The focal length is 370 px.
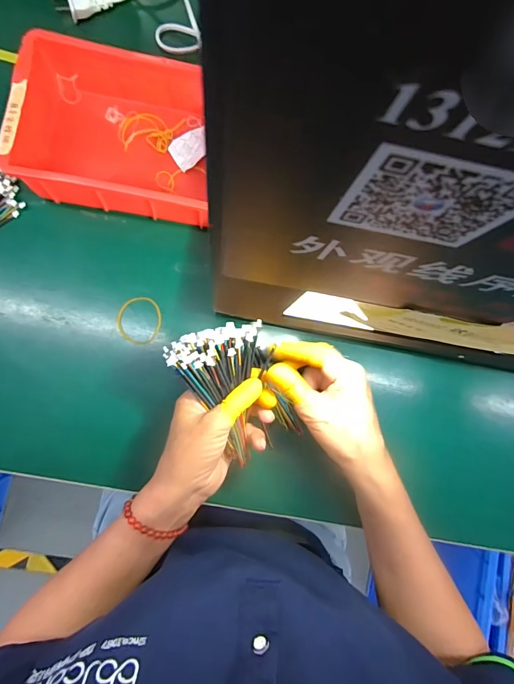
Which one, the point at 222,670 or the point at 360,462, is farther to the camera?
the point at 360,462

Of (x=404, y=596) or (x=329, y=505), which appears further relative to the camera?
(x=329, y=505)

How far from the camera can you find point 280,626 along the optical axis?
9.82 inches

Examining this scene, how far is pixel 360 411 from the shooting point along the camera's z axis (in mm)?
297

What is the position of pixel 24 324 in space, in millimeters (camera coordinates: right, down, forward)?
(-227, -17, 361)

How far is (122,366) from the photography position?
0.365 meters

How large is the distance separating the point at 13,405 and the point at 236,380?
8.76 inches

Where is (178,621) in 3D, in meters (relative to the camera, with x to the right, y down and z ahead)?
(-0.052, 0.186, 0.245)

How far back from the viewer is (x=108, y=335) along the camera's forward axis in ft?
1.202

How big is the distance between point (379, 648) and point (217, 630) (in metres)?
0.108

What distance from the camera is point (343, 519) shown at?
390 millimetres

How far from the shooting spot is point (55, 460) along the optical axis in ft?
1.151

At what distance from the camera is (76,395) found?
1.181ft

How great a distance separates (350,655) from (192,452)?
167 mm

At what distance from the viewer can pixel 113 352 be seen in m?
0.365

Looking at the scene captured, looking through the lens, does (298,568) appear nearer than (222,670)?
No

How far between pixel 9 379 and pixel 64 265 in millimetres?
123

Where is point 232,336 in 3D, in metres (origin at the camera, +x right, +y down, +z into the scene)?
(-0.021, -0.004, 0.314)

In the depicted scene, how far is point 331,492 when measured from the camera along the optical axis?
40.2 centimetres

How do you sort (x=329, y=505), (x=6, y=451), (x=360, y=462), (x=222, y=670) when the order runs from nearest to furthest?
(x=222, y=670)
(x=360, y=462)
(x=6, y=451)
(x=329, y=505)

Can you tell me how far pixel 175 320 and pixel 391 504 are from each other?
0.256 metres

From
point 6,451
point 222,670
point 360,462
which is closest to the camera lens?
point 222,670

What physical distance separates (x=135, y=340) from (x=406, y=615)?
0.344 m
